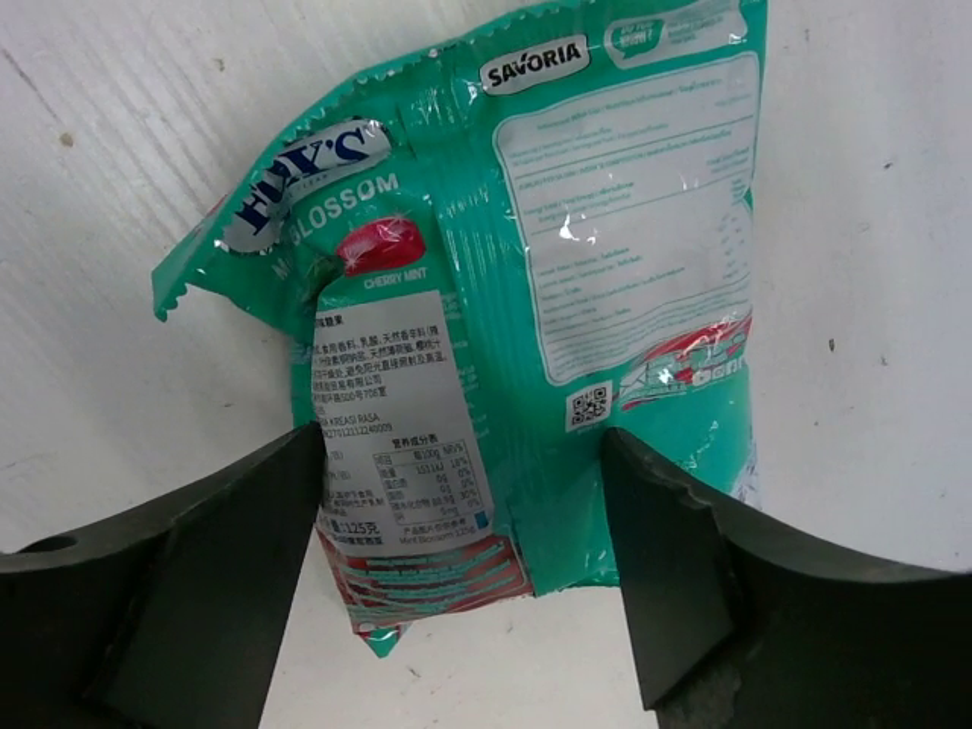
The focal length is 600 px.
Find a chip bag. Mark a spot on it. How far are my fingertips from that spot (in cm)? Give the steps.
Where the fingertips would meet: pixel (461, 439), depth ≈ 14.9 cm
Chip bag: pixel (494, 239), depth ≈ 11.1 cm
Forward = object depth - fingertip depth = 11.1 - 14.9 = -3.8 cm
Right of the fingertips ≈ 0.8 cm
Down from the fingertips ≈ -4.2 cm
Straight-line distance = sqrt(forward^2 + right^2 + down^2) = sqrt((-3.8)^2 + 0.8^2 + (-4.2)^2) = 5.7 cm
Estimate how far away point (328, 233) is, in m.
0.110
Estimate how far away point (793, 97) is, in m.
0.139
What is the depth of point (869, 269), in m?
0.164
